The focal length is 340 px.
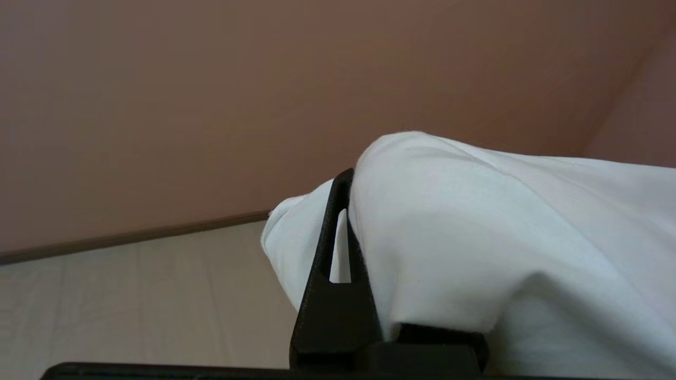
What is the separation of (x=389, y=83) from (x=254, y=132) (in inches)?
18.83

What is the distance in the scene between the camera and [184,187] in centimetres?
107.2

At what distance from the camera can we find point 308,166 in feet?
4.03

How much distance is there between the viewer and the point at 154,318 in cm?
97.9

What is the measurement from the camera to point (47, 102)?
0.79 meters

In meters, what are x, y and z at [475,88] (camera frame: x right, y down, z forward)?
(0.536, -0.418, 1.339)

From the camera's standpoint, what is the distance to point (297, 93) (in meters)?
1.04

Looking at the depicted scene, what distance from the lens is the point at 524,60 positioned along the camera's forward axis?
4.446 ft

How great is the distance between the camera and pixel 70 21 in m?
0.72

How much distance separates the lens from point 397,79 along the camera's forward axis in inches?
45.67

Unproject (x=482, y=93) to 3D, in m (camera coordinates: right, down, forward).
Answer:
(0.576, -0.409, 1.372)

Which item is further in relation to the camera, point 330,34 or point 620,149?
point 620,149

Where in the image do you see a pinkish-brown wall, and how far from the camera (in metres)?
(212, 95), 0.937 metres

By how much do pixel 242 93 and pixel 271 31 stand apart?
18.3 centimetres

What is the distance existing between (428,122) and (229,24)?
80.4 centimetres

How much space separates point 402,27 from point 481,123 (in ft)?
2.08

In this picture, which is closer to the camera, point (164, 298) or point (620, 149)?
point (164, 298)
